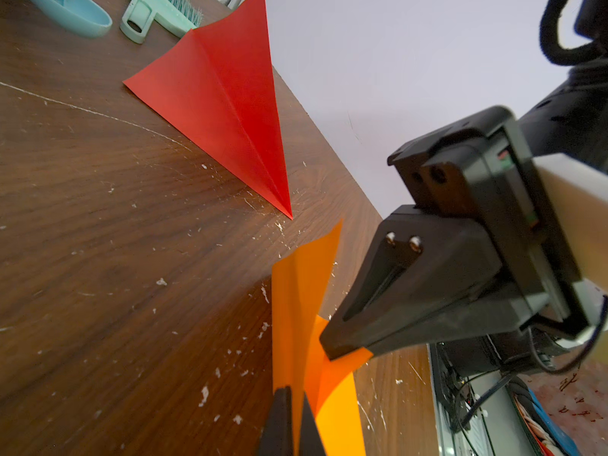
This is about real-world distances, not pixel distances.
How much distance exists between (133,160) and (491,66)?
2.104 ft

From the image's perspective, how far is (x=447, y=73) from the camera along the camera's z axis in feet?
1.823

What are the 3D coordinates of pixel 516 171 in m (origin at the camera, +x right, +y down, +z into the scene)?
(0.074, -0.018, 0.096)

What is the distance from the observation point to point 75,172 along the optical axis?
14.0 cm

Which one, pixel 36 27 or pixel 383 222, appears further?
pixel 36 27

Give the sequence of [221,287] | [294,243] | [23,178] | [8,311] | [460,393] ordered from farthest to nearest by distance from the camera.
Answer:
[460,393], [294,243], [221,287], [23,178], [8,311]

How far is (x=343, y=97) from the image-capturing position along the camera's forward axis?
24.15 inches

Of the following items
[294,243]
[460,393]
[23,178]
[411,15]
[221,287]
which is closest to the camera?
[23,178]

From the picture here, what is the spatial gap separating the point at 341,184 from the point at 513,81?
369 millimetres

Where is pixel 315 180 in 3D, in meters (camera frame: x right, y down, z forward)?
(0.016, -0.068, 0.420)

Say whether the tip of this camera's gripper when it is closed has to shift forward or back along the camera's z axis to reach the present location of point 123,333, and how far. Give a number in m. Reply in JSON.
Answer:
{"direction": "forward", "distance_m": 0.025}

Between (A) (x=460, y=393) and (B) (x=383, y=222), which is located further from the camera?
(A) (x=460, y=393)

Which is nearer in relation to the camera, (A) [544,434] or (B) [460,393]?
(B) [460,393]

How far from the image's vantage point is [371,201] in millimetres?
672

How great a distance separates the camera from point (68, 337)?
0.328ft

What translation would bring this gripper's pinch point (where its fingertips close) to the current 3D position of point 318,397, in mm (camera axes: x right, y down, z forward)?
(12, 7, 8)

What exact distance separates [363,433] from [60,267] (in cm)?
23.2

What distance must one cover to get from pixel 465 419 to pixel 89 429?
417 mm

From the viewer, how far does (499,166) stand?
0.095 metres

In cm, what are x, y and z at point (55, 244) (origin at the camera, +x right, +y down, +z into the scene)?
(-12.0, 0.7, 11.5)

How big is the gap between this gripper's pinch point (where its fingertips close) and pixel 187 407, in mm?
65

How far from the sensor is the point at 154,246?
15.2 centimetres

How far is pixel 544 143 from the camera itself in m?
0.120

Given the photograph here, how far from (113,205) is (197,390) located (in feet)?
0.365

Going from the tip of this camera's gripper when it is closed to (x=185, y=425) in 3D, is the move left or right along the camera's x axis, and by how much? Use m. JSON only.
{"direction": "left", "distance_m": 0.051}

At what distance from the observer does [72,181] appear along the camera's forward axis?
136 millimetres

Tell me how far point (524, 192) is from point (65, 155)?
0.221 meters
